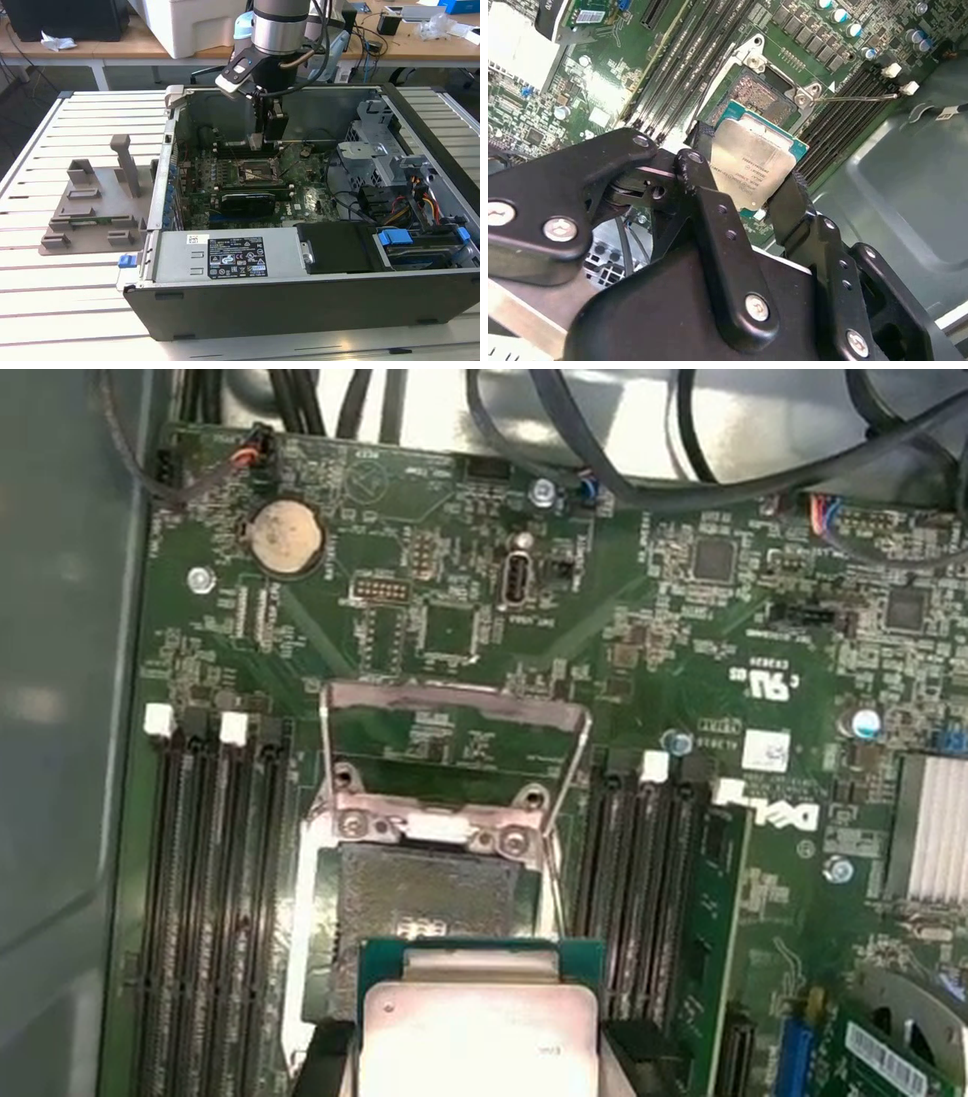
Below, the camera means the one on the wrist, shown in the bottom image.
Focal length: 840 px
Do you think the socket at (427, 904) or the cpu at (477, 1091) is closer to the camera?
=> cpu
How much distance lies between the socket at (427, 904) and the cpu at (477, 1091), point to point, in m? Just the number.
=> 0.095
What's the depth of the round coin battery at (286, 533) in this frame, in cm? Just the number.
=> 23.4
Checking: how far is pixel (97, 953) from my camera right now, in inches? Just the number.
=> 9.4
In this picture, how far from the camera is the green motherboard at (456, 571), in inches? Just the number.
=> 9.6
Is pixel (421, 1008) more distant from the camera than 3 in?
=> yes
